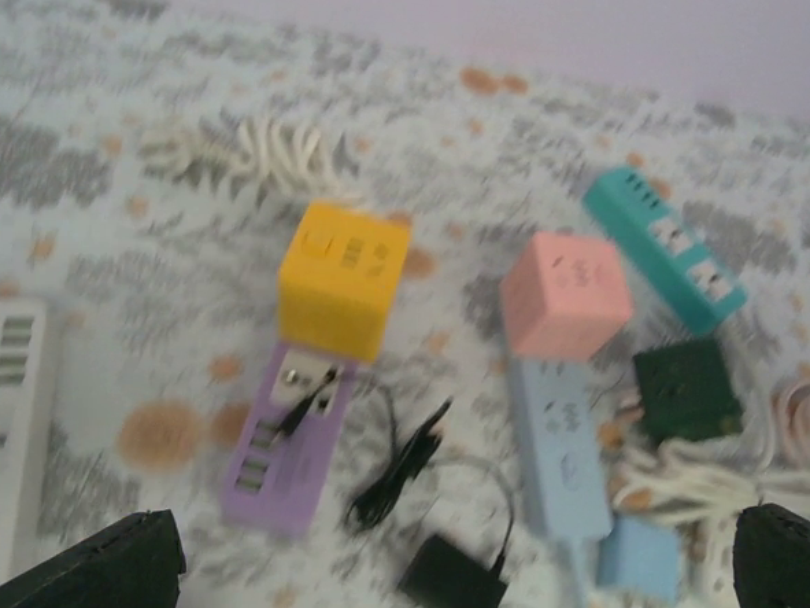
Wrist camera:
Range to the dark green cube plug (cm)?
Answer: Around 37.2 cm.
how far sideways is the light blue power strip at (x=692, y=280) from the tool tip
In cm, please.
Answer: Right: 19.5 cm.
Still short of the pink cube socket after the jaws advance 10 cm straight ahead? Answer yes or no.
Answer: Yes.
The dark green cube plug, left of the hand or right of it?
Answer: Right.
Sideways distance, fingertips to the pink cube socket (cm)?
Answer: Right: 6.7 cm.
How far in front of the tool tip does the light blue power strip at (x=692, y=280) sit along the approach axis, ignoring sideways offset (cm)?
Answer: Around 38.1 cm.
